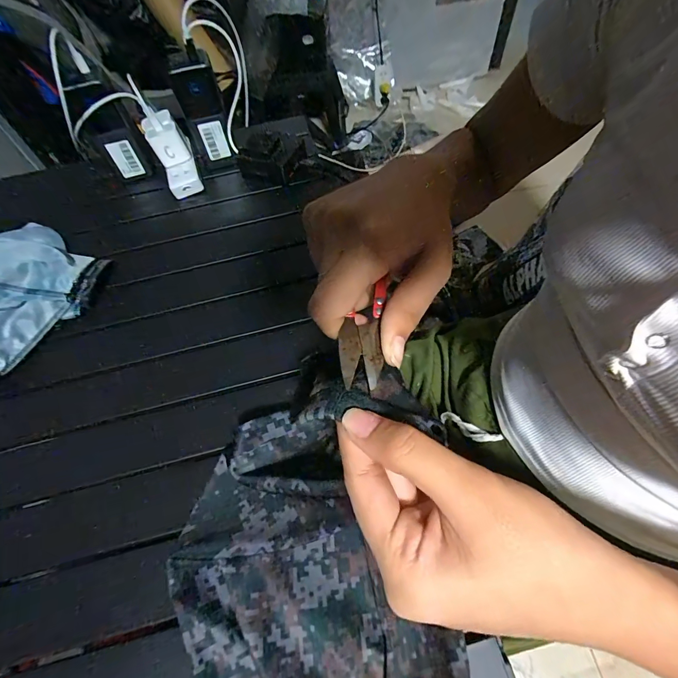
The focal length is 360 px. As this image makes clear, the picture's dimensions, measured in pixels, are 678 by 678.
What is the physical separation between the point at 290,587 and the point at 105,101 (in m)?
0.562

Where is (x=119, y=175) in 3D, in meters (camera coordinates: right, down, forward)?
(-0.320, -0.238, 0.523)

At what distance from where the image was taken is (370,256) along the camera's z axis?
0.166 metres

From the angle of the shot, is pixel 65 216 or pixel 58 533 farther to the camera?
pixel 65 216

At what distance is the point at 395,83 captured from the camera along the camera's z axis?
1.310 meters

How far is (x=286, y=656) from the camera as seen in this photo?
24.6 cm

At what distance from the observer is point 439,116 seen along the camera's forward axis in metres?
1.331

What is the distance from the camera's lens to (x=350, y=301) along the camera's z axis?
6.77 inches

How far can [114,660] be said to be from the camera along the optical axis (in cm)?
25.8

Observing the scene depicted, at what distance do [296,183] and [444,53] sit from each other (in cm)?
123.8

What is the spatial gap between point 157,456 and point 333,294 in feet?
0.862

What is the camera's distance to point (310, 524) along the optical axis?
0.250 meters

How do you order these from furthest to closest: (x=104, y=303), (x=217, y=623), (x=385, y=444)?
(x=104, y=303) → (x=217, y=623) → (x=385, y=444)

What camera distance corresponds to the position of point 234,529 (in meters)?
0.278

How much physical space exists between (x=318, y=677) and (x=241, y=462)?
15.2cm

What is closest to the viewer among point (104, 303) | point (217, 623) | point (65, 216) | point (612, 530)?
point (217, 623)

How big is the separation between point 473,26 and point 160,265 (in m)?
1.494

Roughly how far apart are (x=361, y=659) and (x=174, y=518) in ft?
0.579

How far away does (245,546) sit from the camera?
10.16 inches

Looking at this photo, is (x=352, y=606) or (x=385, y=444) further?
(x=352, y=606)

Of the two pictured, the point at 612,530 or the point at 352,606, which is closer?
the point at 352,606

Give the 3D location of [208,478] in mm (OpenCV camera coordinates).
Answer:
(-114, 122, 313)

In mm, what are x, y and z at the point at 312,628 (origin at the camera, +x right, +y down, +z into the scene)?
(-19, 206, 254)
